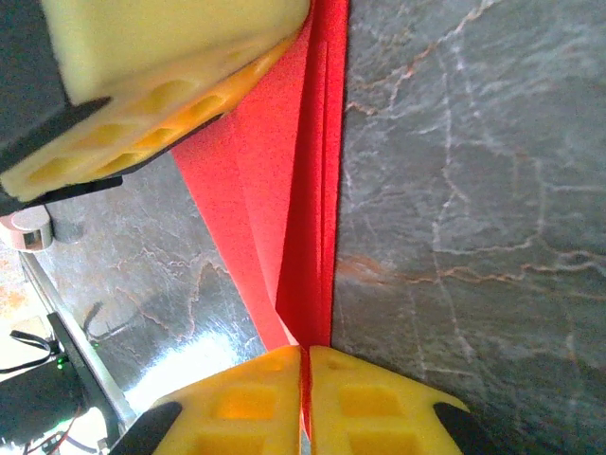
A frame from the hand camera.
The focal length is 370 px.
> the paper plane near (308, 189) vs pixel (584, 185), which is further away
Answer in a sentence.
For the paper plane near (308, 189) versus pixel (584, 185), the deeper object is the paper plane near (308, 189).
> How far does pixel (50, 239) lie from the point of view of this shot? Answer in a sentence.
Seen from the camera, pixel (50, 239) lies at a depth of 32.0 centimetres.
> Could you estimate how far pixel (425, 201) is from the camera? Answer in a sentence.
Pixel (425, 201) lies at roughly 6.2 centimetres from the camera.
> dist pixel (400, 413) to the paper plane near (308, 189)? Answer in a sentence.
The estimated distance from the paper plane near (308, 189) to pixel (400, 413) is 4.6 centimetres.
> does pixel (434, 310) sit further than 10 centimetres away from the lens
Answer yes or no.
No
